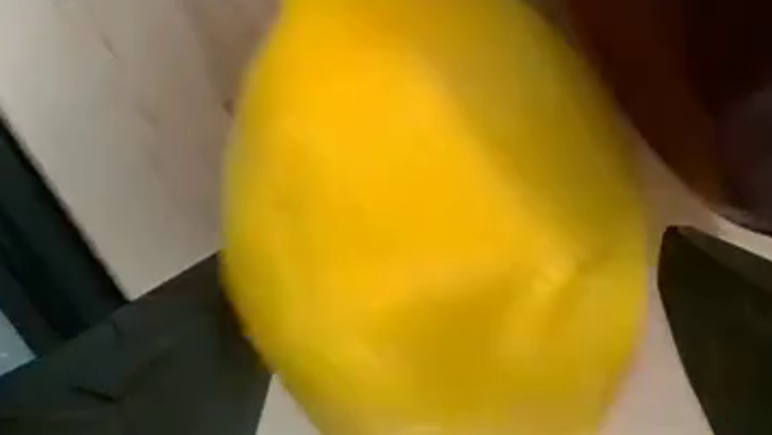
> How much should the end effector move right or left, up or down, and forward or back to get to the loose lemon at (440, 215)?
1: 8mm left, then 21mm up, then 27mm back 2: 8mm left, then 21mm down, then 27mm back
1
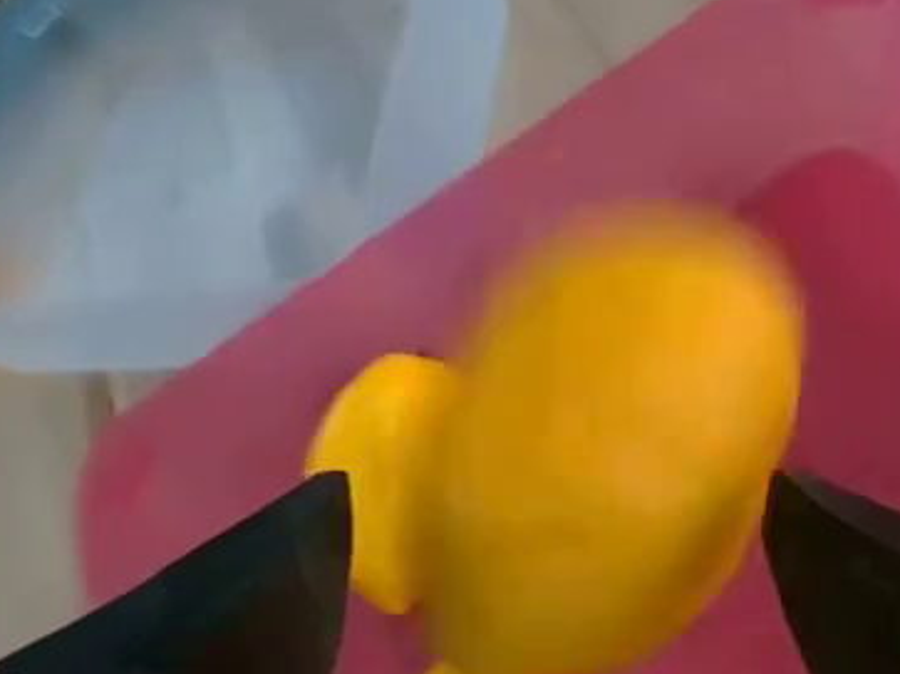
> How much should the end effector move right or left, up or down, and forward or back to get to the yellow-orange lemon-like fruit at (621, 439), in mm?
6mm right, then 8mm up, then 4mm forward
